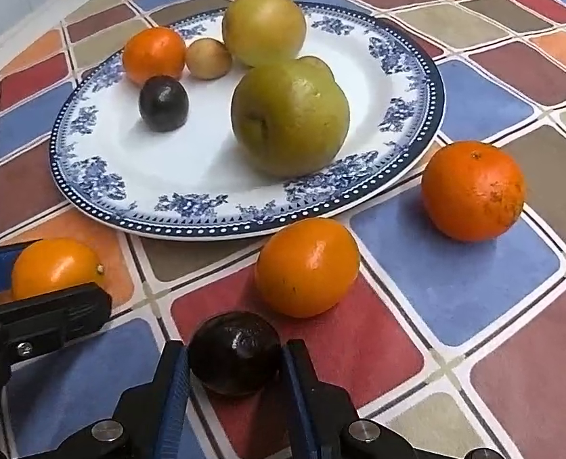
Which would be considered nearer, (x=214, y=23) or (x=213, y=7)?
(x=214, y=23)

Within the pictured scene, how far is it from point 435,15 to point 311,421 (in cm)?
31.3

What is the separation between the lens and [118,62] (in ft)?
0.839

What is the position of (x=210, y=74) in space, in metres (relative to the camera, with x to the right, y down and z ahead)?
(-0.041, -0.092, 0.231)

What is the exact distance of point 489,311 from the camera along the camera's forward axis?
13.7 cm

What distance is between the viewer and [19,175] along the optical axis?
21.1 centimetres

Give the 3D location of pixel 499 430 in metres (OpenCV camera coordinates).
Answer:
(0.072, 0.063, 0.110)

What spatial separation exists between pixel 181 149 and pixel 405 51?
142 mm

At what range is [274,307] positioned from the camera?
131mm

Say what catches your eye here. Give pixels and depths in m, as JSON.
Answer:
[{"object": "dark plum", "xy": [234, 353], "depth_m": 0.114}]

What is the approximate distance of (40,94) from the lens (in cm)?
27.2

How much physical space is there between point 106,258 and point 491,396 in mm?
158

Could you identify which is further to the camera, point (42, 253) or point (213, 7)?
point (213, 7)

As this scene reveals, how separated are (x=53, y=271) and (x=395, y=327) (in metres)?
0.119

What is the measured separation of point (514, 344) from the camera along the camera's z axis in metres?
0.128

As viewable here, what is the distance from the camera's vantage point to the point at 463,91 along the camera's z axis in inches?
8.58

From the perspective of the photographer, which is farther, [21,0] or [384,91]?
[21,0]

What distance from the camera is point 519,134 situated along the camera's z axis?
193 millimetres
